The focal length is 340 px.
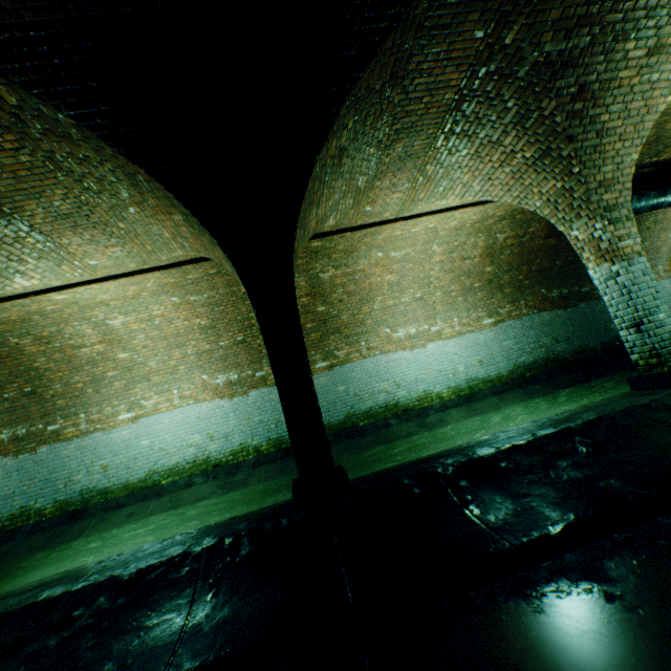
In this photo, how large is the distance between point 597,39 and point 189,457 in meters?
10.2

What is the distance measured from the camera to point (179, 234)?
192 inches

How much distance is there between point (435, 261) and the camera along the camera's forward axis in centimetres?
913

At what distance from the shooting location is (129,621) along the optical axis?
2.75 meters

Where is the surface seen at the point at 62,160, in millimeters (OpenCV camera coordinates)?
(-3016, -1928, 3705)

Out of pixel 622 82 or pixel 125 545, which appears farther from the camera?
pixel 125 545

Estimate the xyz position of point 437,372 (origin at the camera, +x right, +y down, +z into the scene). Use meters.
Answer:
(2.84, 1.03, 9.32)

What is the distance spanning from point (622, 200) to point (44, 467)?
1247cm

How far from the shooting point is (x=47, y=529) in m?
7.46

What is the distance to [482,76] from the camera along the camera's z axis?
4129 mm

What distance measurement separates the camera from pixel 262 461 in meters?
8.29

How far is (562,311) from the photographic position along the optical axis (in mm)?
10094

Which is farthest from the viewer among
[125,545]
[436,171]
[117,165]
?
[125,545]

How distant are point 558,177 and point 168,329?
8.34 metres

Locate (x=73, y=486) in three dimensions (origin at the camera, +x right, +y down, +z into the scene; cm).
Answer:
(-613, 355, 787)

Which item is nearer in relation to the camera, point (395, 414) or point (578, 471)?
point (578, 471)

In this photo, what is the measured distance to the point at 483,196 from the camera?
238 inches

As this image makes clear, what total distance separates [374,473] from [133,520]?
238 inches

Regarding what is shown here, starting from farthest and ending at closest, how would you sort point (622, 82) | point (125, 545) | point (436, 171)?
point (125, 545) > point (436, 171) > point (622, 82)

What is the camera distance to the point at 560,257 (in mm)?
10109

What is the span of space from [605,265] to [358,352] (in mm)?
5626

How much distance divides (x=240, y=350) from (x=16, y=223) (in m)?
5.02
